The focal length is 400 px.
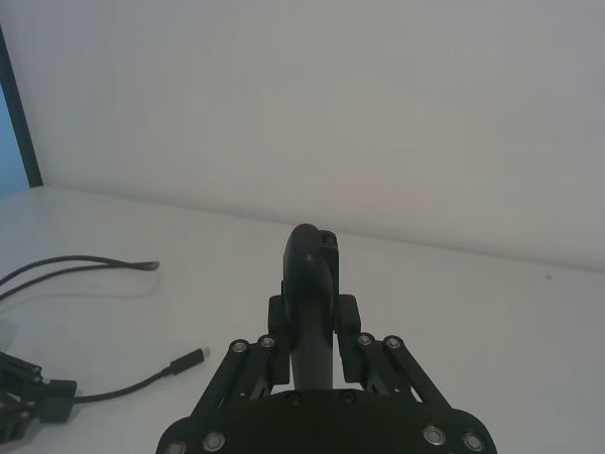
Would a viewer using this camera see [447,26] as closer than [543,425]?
No

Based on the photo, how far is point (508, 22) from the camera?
0.435 meters

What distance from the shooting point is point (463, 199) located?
53.3 centimetres

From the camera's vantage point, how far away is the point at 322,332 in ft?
0.499

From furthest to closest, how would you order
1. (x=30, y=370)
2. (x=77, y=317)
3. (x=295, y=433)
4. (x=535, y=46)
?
(x=535, y=46), (x=77, y=317), (x=30, y=370), (x=295, y=433)

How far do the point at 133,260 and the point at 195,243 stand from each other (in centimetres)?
8.3

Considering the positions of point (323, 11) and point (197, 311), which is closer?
point (197, 311)

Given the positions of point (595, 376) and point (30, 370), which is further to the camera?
point (595, 376)

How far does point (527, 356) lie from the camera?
36.4cm

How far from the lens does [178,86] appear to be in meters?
0.593

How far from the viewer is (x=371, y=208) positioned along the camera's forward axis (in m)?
0.580

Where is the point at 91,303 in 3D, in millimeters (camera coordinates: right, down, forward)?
(-227, 82, 422)

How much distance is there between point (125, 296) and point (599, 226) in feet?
1.877

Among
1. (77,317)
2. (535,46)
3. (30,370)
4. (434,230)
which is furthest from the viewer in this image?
(434,230)

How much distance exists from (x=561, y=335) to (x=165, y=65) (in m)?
0.607

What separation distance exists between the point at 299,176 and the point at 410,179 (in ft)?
0.523

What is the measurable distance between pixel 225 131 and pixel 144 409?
411 mm

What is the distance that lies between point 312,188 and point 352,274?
168 mm

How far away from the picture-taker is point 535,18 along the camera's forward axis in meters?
0.427

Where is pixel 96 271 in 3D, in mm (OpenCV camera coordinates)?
(-251, 54, 477)

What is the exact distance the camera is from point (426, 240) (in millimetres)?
574

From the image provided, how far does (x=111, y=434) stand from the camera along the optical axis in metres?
0.284

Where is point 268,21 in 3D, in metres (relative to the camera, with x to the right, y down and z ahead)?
(-0.044, -0.268, 0.513)
